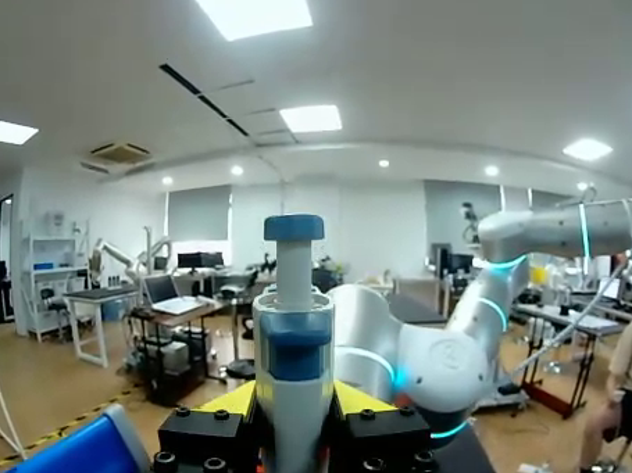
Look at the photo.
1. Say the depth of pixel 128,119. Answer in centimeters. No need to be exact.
255 centimeters
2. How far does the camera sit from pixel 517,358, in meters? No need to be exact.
2.64 meters
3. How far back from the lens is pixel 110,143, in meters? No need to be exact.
3.02 meters
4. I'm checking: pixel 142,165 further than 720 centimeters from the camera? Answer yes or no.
no
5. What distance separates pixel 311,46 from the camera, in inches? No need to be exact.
72 inches
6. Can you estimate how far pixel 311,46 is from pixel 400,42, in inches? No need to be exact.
25 inches
